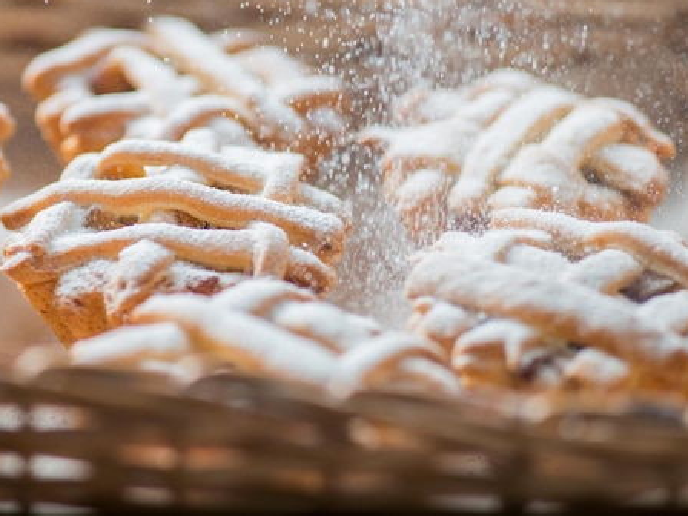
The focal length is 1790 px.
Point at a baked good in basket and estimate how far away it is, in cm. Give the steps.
Position in the image: (266, 343)
Opposite edges: (26, 355), (441, 355)
Apparent size = 441 - 26 = 415 px
Actual size ≈ 8.0 cm
Depth = focal length · actual size / apparent size = 1790 · 8.0 / 415 = 34.5 cm
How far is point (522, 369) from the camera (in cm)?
36.1
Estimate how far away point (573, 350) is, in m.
0.36
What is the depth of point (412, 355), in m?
0.35
